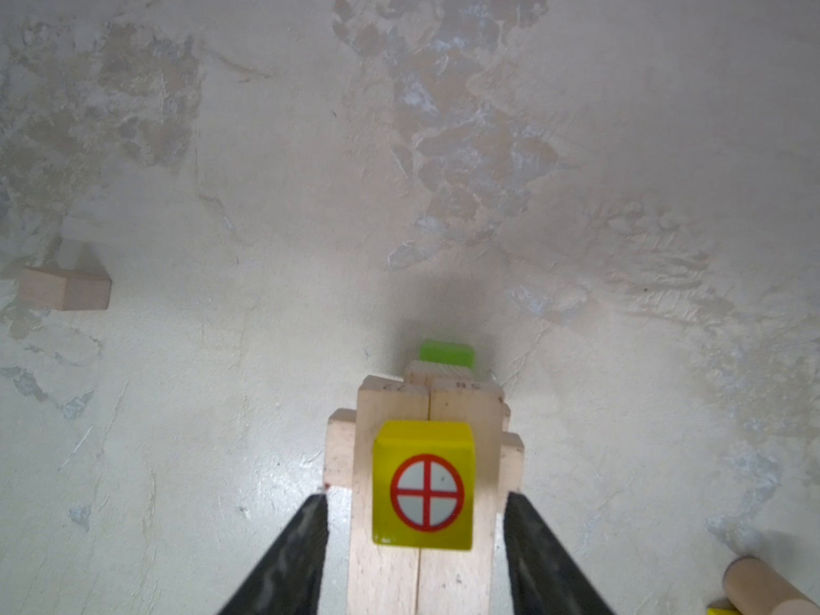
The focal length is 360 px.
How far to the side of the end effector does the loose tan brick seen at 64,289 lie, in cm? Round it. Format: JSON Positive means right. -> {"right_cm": -20}
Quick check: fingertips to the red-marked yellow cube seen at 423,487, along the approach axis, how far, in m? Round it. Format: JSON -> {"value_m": 0.01}
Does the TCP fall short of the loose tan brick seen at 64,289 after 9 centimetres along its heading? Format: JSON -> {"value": true}
